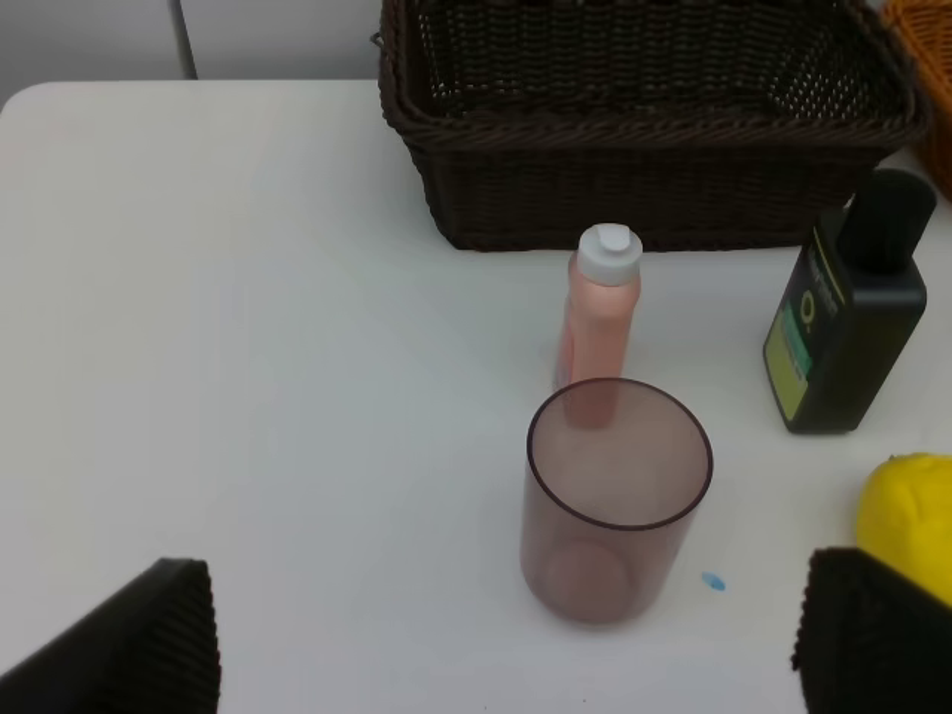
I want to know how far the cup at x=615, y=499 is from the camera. 0.374 metres.
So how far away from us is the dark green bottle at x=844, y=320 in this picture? 0.401 metres.
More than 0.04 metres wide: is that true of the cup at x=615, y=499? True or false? True.
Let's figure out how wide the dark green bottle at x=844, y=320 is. 0.066 metres.
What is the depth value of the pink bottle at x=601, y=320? 0.405 metres.
